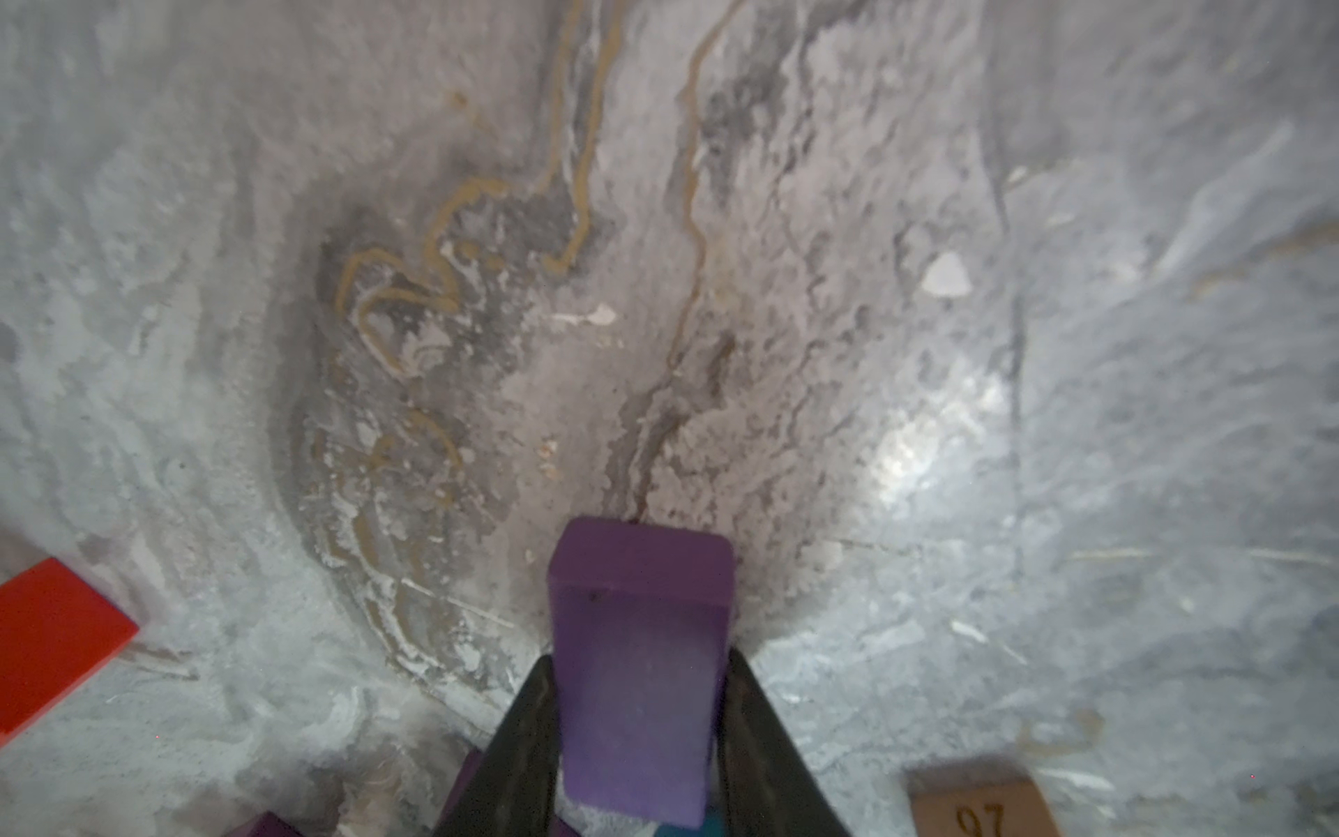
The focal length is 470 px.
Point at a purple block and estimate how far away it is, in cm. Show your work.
Pixel: (639, 582)
Endpoints: (554, 661), (721, 683)
Apparent size = √((721 - 554)² + (683 - 661)²) = 168 px
True size ≈ 2.9 cm
Depth = focal length · true size / apparent size = 470 · 2.9 / 168 = 8.1 cm
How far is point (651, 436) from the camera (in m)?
0.079
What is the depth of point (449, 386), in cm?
8.3
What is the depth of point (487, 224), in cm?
7.0
